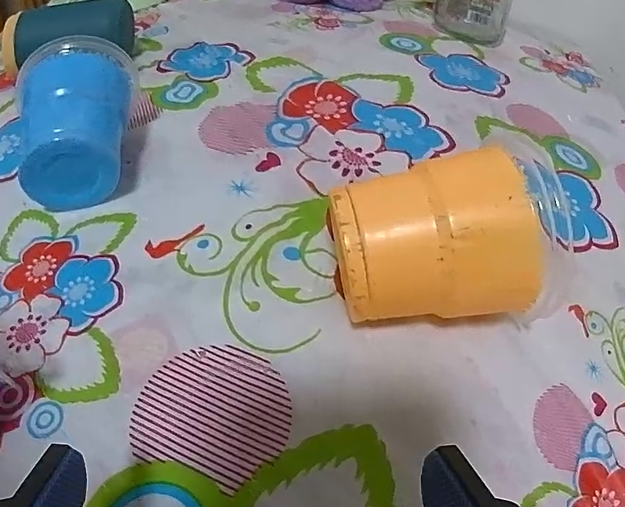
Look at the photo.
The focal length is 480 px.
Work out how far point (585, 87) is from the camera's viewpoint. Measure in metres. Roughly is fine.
0.42 m

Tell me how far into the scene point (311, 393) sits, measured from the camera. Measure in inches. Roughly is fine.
7 in

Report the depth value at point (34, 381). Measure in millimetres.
165 mm

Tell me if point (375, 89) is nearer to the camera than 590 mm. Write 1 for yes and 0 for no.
1

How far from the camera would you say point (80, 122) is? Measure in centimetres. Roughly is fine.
21 cm

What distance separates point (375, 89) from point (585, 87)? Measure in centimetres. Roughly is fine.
25 cm

